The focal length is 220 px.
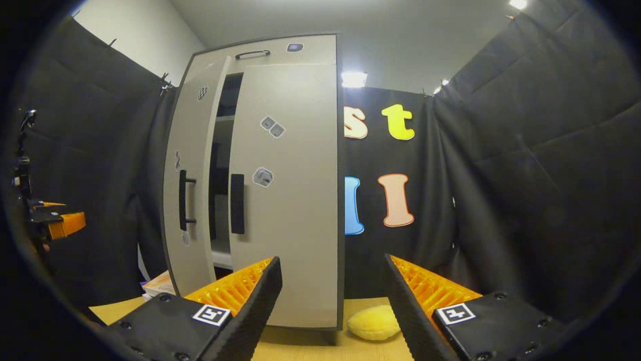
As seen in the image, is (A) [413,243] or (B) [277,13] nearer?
(A) [413,243]

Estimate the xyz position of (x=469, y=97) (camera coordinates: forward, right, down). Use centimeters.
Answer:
(79.6, 72.2, -44.7)

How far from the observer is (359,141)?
107.7 cm

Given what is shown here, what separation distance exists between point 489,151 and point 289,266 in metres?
0.893

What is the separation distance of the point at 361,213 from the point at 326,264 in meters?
0.605

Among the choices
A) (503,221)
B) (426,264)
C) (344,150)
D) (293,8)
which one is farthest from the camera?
(293,8)

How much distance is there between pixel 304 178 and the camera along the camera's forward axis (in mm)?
441

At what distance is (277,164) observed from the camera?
430 mm

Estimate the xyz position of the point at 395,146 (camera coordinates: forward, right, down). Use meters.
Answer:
(1.095, 0.403, -0.206)

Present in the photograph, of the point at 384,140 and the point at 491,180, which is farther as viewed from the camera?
the point at 384,140

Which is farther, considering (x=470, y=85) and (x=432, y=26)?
(x=432, y=26)

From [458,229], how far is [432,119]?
0.746m

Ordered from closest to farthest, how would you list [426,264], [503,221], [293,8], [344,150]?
[344,150]
[503,221]
[426,264]
[293,8]

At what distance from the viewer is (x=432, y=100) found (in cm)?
117.3

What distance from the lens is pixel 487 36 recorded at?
111.3cm

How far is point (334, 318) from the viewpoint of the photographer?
0.437m

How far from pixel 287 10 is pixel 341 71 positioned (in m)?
1.800

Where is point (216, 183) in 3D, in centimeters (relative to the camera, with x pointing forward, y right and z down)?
(76.7, -39.9, 1.7)

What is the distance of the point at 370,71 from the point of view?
1.995 meters

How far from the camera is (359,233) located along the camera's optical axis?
100.3cm

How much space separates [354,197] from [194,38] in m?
2.829

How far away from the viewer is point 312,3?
4.216 feet

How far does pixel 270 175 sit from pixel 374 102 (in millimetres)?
965
